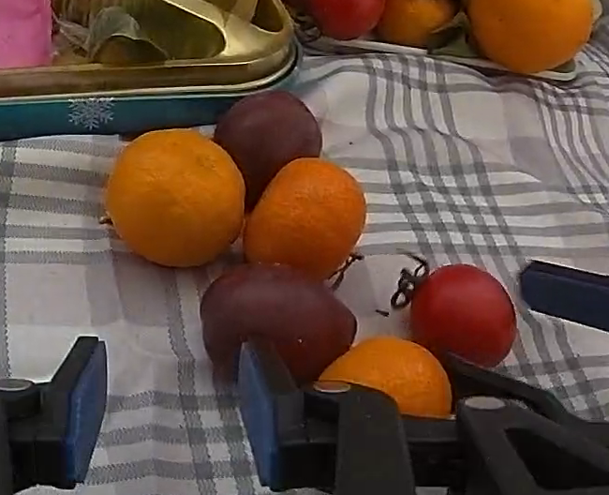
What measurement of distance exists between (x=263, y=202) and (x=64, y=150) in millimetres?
73

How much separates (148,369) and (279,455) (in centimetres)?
10.3

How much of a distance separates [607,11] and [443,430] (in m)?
0.437

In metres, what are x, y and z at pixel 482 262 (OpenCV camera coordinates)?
(0.070, 0.006, 0.266)

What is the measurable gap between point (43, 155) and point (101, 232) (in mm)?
34

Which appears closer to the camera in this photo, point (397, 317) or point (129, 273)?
point (129, 273)

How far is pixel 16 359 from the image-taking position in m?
0.186

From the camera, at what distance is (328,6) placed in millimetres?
299

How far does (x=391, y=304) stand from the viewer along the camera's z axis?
0.239 metres

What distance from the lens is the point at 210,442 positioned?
189mm

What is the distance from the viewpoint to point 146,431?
0.185 metres

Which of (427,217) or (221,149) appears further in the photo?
(427,217)

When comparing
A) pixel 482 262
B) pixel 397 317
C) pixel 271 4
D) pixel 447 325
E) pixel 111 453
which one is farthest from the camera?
pixel 271 4

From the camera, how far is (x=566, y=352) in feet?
0.809

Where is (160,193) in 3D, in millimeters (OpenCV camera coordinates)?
(-43, -16, 205)

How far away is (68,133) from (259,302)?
10.3 cm

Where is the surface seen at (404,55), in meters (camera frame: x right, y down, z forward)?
(0.049, -0.090, 0.324)

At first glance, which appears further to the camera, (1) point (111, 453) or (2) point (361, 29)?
(2) point (361, 29)

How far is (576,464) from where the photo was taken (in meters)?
0.086

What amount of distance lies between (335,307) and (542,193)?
147 millimetres

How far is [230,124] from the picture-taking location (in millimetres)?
241

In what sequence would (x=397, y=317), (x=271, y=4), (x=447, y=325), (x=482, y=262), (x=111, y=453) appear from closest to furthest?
1. (x=111, y=453)
2. (x=447, y=325)
3. (x=397, y=317)
4. (x=482, y=262)
5. (x=271, y=4)

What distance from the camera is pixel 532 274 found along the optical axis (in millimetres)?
235
